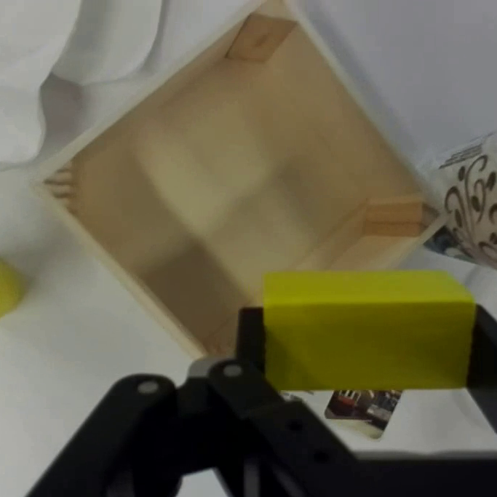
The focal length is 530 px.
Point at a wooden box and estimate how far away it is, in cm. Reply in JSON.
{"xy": [247, 180], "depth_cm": 28.2}
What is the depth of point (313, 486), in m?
0.080
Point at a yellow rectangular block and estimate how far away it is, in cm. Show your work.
Position in the image: (369, 329)
Opposite edges: (266, 331), (472, 329)
Size in pixels = √((472 - 266)² + (331 - 329)²) = 206 px
True size ≈ 5.9 cm
Depth = focal length × true size / size in pixels = 530 × 5.9 / 206 = 15.2 cm
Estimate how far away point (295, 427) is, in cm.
9.5
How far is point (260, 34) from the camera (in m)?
0.240
